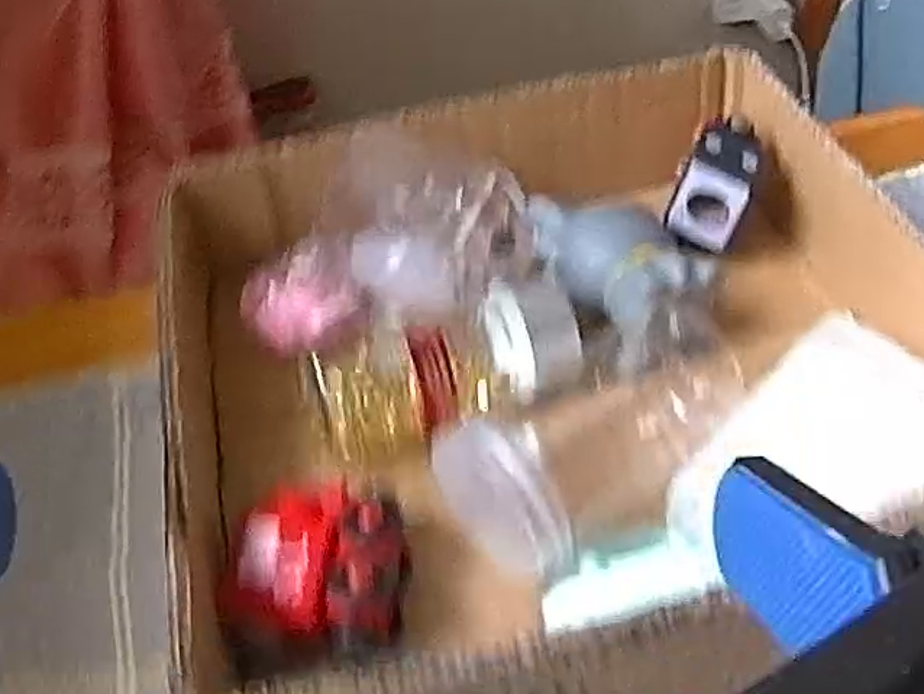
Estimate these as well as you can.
In the frame, the red toy car relative to the cardboard box at (468,684) is on the left.
For the red toy car versus the cardboard box at (468,684) in the camera frame, the vertical direction is up.
